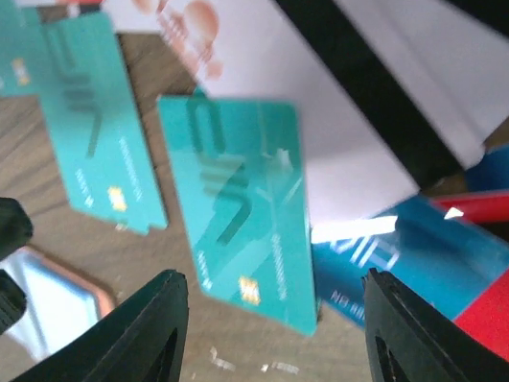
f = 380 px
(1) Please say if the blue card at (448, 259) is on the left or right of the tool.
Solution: Right for the blue card at (448, 259).
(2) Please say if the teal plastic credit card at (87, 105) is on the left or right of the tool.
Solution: Left for the teal plastic credit card at (87, 105).
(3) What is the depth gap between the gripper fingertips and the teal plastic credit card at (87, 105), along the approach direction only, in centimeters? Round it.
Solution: About 7 centimeters.
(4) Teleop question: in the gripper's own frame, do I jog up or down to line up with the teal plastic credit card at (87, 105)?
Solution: Shift up.
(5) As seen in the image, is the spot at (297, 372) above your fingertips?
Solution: No.
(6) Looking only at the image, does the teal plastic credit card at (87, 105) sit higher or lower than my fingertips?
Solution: In the image, the teal plastic credit card at (87, 105) appears higher than the fingertips.
